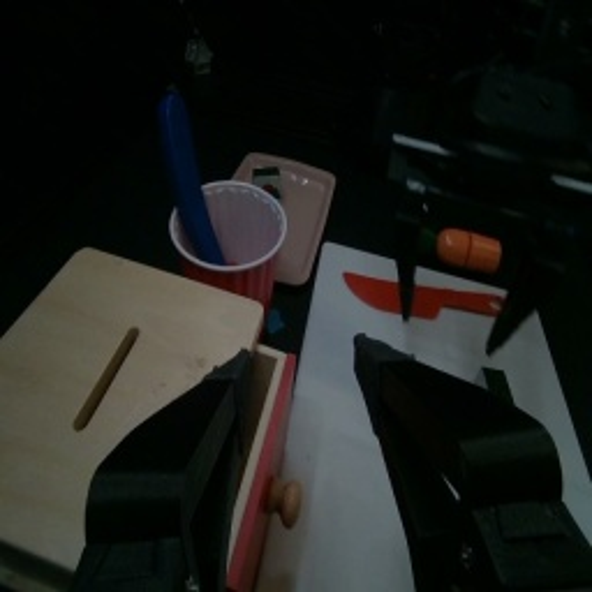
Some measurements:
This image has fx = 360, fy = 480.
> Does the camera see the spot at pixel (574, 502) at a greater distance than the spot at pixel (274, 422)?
yes
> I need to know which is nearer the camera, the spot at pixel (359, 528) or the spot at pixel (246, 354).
the spot at pixel (246, 354)
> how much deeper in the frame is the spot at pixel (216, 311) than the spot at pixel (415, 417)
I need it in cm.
14.2 centimeters
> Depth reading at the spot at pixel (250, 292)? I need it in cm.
28.7 centimeters
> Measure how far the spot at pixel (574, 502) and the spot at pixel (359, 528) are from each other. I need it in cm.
18.2 centimeters
